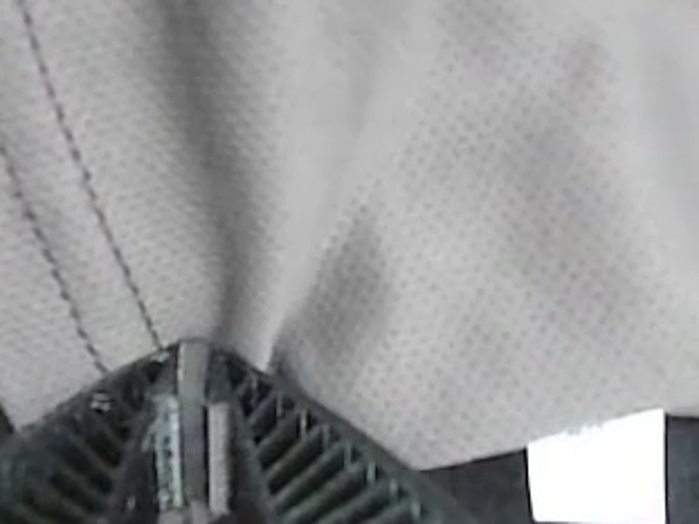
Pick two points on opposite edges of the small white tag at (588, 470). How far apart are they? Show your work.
Physical span ≈ 2.5 cm
Edge pixels: (527, 470), (666, 470)
Span in the image = 666 - 527 = 139 px
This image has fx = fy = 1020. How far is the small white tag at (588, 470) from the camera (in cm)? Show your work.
Depth = focal length · physical span / span in the image = 1020 · 2.5 / 139 = 18.3 cm
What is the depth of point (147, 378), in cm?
13.4
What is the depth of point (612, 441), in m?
0.185
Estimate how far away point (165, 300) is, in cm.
15.5
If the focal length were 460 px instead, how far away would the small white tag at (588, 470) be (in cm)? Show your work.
Depth = focal length · physical span / span in the image = 460 · 2.5 / 139 = 8.3 cm
